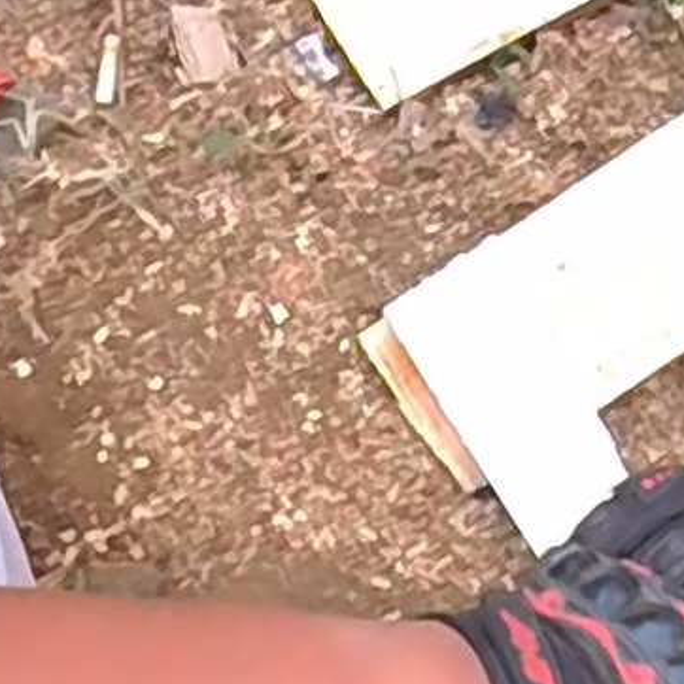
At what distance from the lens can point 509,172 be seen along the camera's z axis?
0.587 metres

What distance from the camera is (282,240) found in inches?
23.07

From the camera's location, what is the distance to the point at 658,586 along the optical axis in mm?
477

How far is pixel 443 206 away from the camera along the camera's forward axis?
59.1 centimetres

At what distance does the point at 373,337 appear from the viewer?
564 mm

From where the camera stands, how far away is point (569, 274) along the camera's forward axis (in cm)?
55.3

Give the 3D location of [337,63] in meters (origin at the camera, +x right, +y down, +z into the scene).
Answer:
(-0.002, -0.133, 0.601)

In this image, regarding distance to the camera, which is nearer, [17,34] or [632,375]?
[632,375]

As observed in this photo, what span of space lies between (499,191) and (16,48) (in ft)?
0.768

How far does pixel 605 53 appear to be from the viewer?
0.588m

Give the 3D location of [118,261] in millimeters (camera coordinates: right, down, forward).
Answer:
(-99, -36, 577)

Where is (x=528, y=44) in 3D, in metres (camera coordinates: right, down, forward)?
(0.087, -0.140, 0.582)

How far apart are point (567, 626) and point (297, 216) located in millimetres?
231

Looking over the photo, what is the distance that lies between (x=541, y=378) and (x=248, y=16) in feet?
0.746

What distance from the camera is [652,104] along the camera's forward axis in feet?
1.943

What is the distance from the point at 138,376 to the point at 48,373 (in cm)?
3.8

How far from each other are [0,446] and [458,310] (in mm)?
200

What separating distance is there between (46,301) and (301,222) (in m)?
0.117

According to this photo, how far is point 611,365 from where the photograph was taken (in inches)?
21.36
